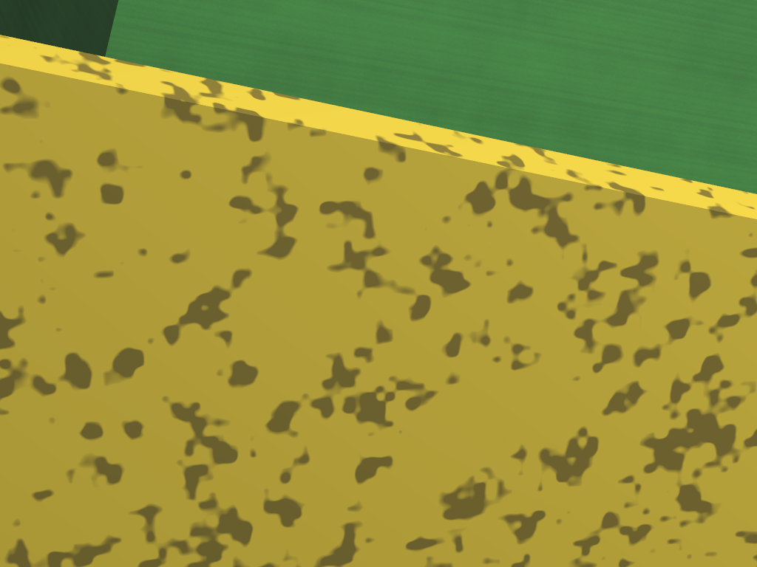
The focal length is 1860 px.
In the real scene, the point at (623,288) and the point at (743,77) are separated by 40.3 centimetres, point to point.
Between the point at (334,86) and the point at (58,11), the distance is 13.9 centimetres.
Comparing the point at (720,156) and the point at (623,288), the more distant object is the point at (720,156).
